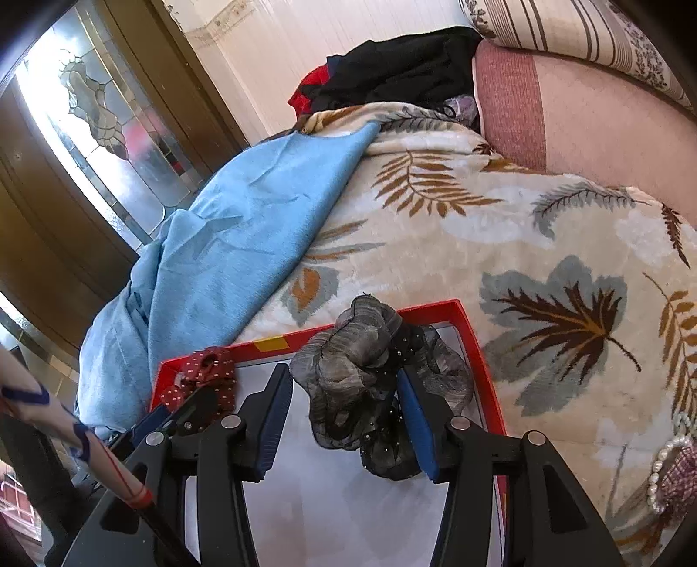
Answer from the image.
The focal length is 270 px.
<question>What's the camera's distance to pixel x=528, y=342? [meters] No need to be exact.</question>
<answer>0.15m</answer>
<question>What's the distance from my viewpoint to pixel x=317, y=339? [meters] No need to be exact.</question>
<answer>0.12m</answer>
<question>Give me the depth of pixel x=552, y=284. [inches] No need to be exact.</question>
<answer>7in</answer>
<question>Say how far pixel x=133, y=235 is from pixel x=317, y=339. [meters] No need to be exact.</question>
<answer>0.87m</answer>
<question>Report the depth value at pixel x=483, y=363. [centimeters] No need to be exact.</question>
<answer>13cm</answer>
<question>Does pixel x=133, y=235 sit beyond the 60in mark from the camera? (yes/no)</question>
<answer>no</answer>
